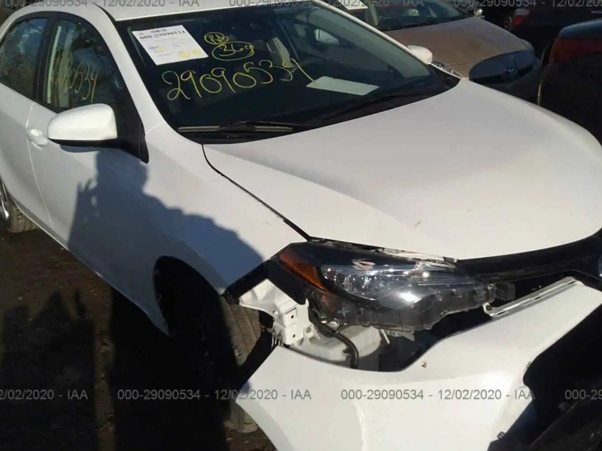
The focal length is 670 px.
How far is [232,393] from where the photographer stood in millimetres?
2306

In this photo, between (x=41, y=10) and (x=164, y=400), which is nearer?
(x=164, y=400)

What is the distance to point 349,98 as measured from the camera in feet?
9.84

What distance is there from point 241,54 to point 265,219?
128cm

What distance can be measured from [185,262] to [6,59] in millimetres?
2648

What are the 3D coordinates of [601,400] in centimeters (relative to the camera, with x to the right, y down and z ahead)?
(94, 55, 203)

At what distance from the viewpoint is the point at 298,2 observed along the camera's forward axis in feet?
12.1

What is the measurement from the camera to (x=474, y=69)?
6.10 metres

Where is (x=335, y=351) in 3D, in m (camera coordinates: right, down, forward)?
(0.10, 0.38, 2.00)

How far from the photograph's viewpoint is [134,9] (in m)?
3.28

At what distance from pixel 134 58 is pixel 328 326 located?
1.61 m

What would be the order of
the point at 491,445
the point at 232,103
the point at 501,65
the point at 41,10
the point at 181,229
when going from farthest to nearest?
the point at 501,65 → the point at 41,10 → the point at 232,103 → the point at 181,229 → the point at 491,445

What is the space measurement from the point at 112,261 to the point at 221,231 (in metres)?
1.02

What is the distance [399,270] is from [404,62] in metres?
1.83

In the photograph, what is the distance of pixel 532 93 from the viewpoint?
6.24 m

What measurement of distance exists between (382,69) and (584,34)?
1.68 meters

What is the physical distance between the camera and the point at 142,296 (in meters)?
2.92

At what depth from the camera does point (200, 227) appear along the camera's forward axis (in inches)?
92.4

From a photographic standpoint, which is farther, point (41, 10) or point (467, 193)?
point (41, 10)

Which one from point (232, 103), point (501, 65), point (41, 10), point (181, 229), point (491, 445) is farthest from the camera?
point (501, 65)

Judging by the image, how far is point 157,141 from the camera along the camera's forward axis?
8.69 feet

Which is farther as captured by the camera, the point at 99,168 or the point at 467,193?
the point at 99,168

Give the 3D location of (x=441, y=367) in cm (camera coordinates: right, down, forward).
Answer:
(39, 40, 183)
